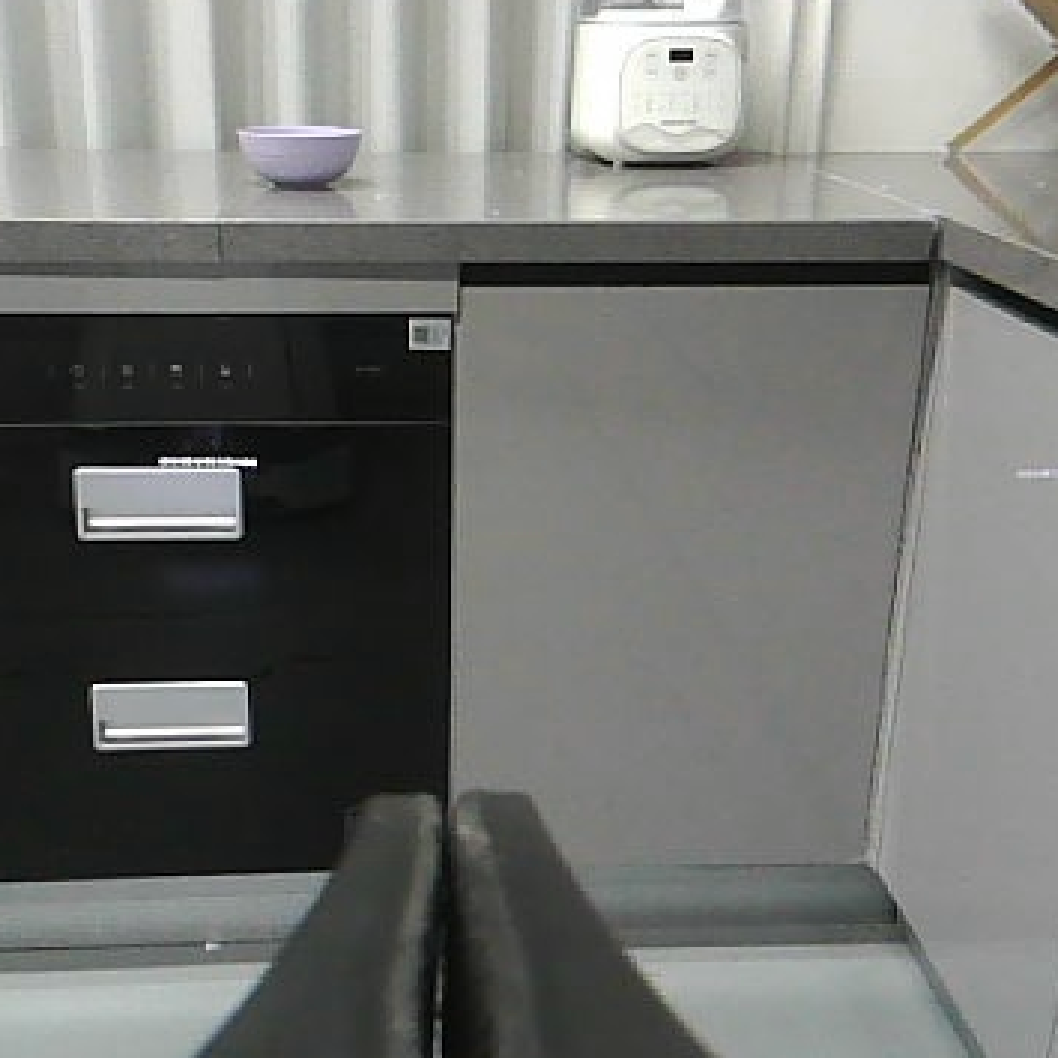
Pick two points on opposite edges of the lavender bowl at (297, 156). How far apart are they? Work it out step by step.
Actual size ≈ 11.3 cm
Opposite edges: (246, 156), (354, 156)
Size in pixels = 354 - 246 = 108 px
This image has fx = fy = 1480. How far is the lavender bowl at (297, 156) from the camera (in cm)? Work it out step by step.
Distance = focal length × actual size / size in pixels = 1480 × 11.3 / 108 = 154.9 cm
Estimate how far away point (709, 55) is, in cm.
175.5
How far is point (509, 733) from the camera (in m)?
1.593
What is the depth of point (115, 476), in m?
1.463
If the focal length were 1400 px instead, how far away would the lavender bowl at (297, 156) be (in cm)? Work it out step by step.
Distance = focal length × actual size / size in pixels = 1400 × 11.3 / 108 = 146.5 cm
